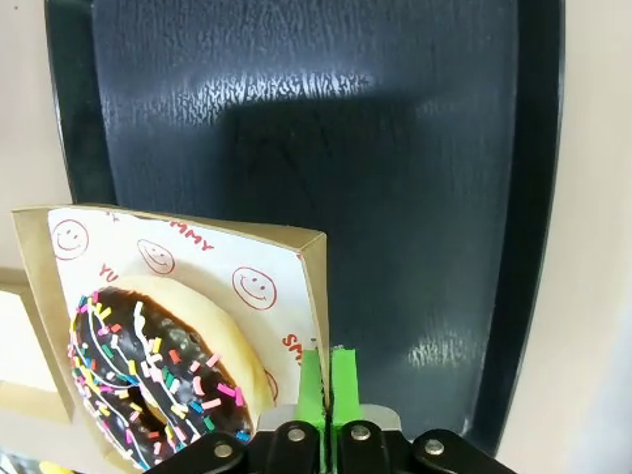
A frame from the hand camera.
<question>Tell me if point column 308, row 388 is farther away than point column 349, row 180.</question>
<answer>no</answer>
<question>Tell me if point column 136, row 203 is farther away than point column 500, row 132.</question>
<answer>yes</answer>
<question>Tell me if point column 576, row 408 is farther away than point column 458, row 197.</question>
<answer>yes</answer>
